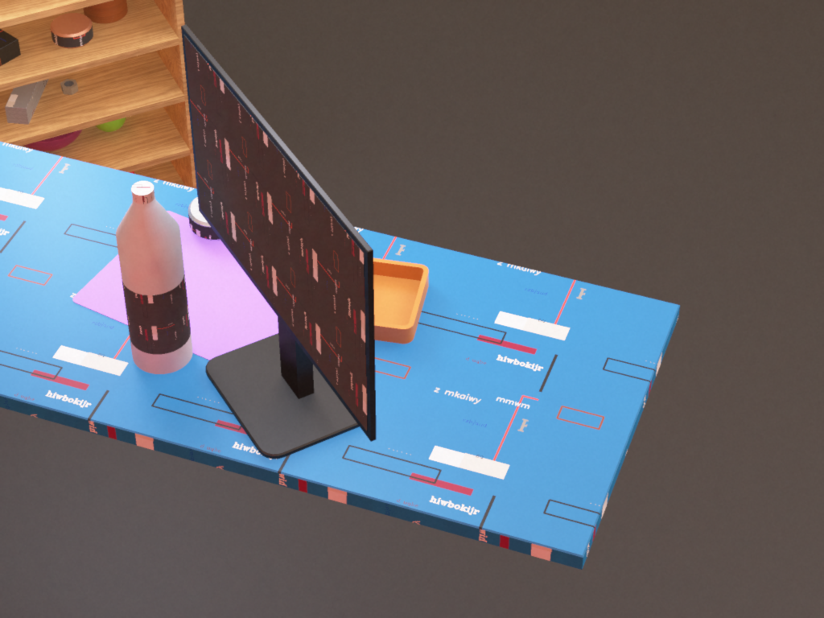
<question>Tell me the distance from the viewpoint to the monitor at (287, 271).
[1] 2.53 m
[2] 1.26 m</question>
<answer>1</answer>
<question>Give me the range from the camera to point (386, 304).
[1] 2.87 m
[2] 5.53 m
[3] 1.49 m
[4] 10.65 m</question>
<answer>1</answer>
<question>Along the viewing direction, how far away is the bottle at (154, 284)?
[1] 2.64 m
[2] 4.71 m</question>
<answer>1</answer>
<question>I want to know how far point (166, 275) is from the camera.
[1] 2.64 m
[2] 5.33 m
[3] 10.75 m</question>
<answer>1</answer>
